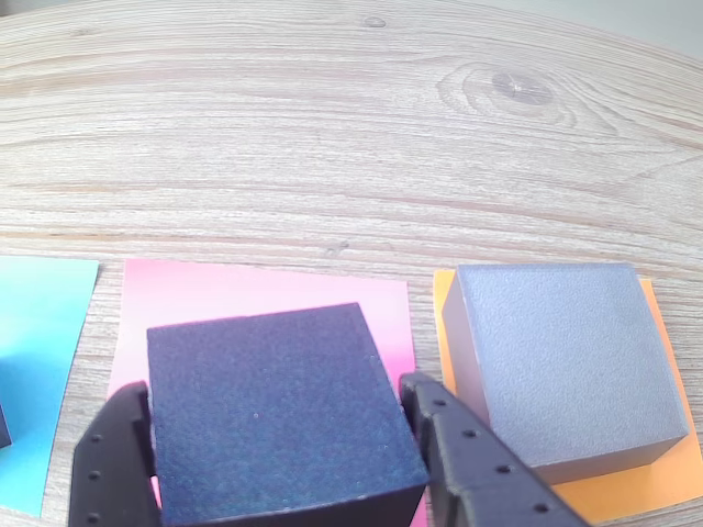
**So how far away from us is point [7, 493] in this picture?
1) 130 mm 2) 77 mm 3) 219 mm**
3)

